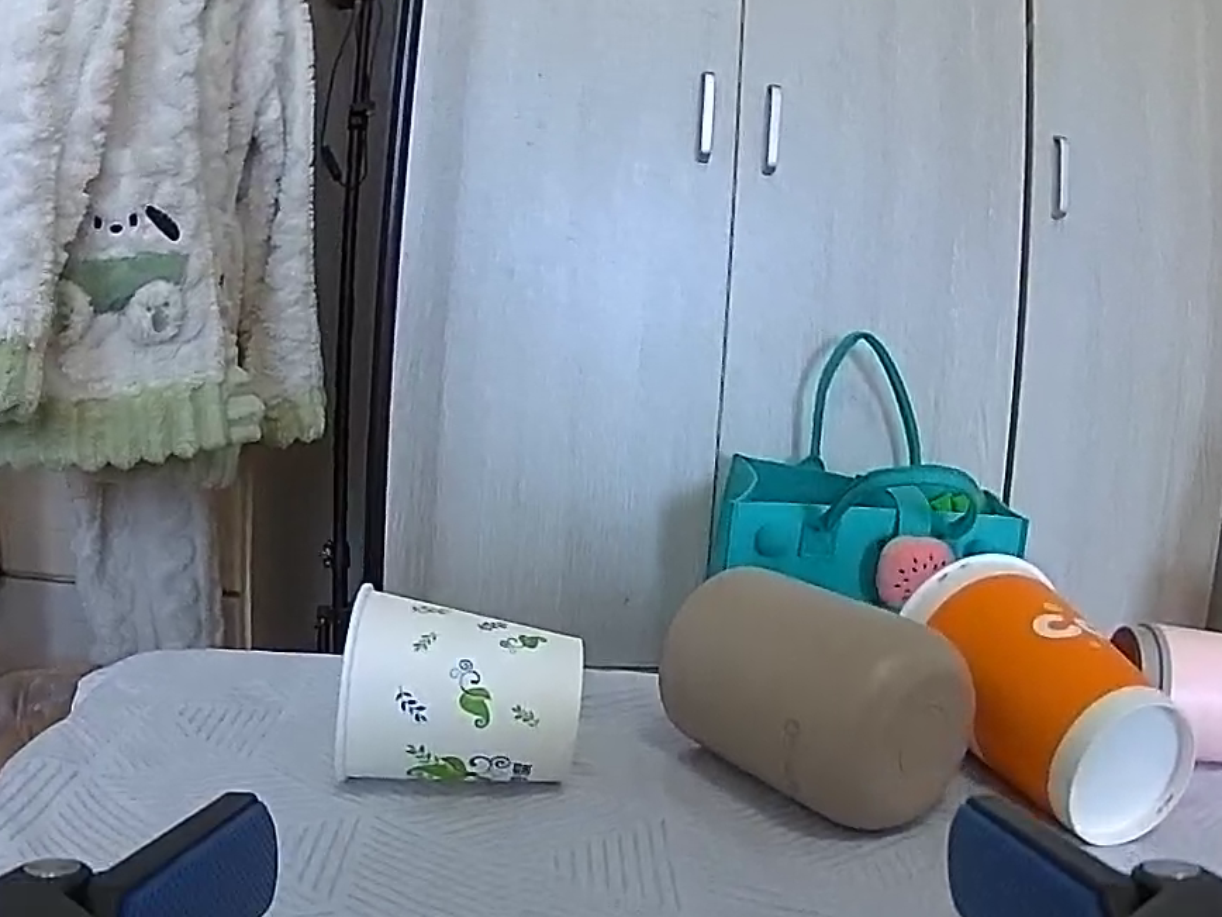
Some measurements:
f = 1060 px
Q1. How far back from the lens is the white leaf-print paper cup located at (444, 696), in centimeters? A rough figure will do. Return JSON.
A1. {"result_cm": 34}

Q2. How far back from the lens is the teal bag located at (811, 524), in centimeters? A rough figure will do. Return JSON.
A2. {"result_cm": 92}

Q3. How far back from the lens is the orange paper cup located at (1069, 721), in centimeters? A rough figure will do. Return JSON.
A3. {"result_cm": 34}

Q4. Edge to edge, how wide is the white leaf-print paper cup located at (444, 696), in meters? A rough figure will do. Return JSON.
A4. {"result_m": 0.08}

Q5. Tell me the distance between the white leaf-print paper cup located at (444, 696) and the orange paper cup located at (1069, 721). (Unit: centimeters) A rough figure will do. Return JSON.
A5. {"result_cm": 22}

